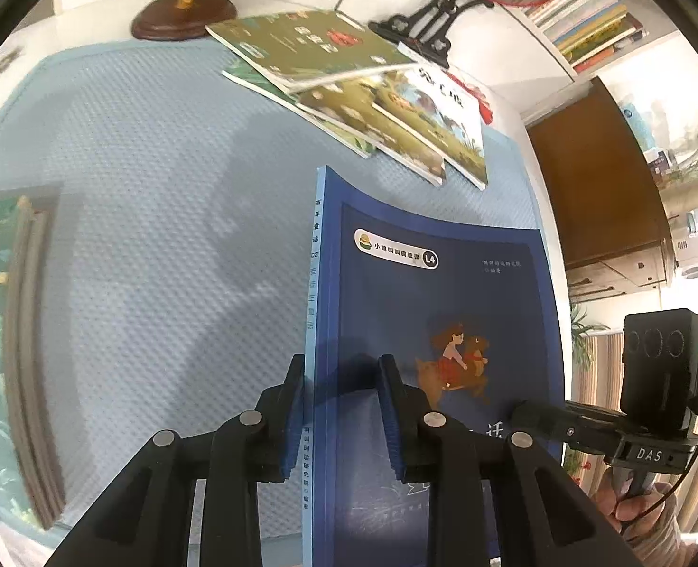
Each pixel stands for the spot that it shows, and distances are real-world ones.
point (254, 435) distance from point (381, 121):
287 millimetres
point (352, 490) depth value:
102 millimetres
measured distance point (358, 310) to point (234, 376):
101 millimetres
viewer distance to point (381, 121):
261 millimetres
more distant of point (367, 177) / point (358, 310):
Point (367, 177)
